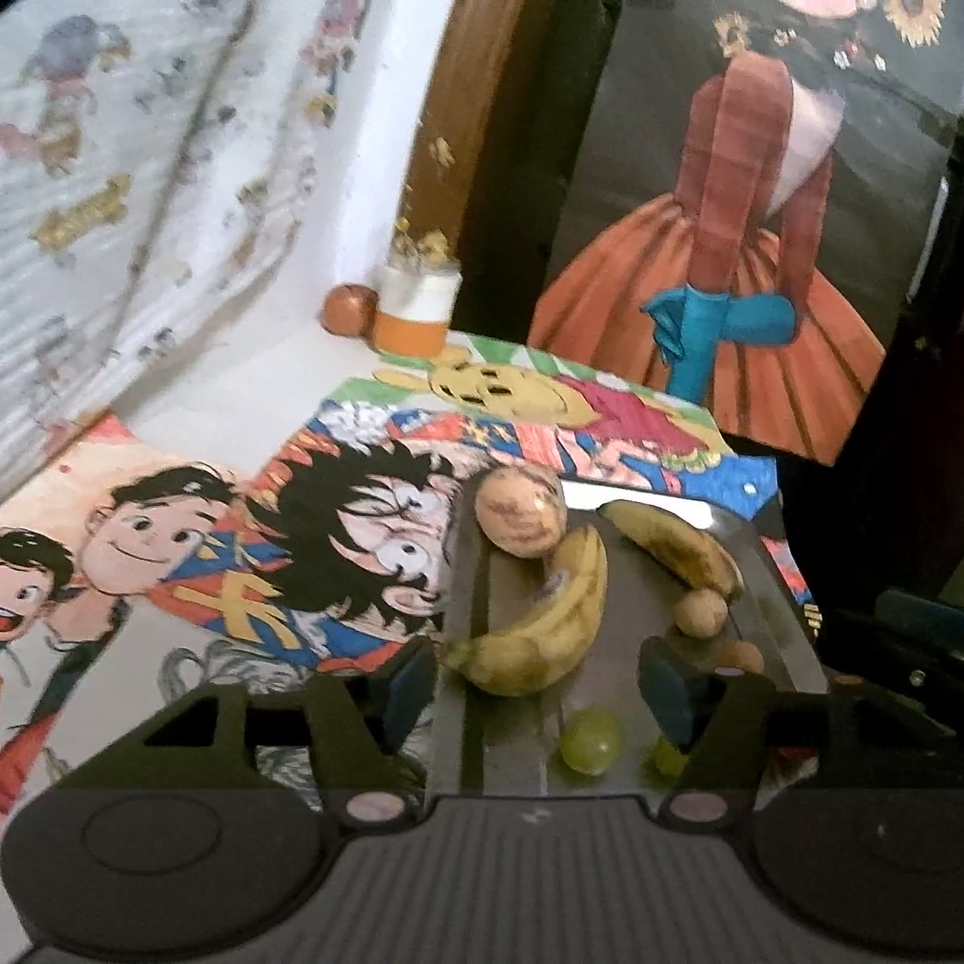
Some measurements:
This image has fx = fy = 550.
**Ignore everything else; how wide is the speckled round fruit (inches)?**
approximately 2.0 inches

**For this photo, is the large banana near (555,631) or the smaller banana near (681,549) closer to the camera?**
the large banana

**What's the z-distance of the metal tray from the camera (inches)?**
approximately 12.3 inches

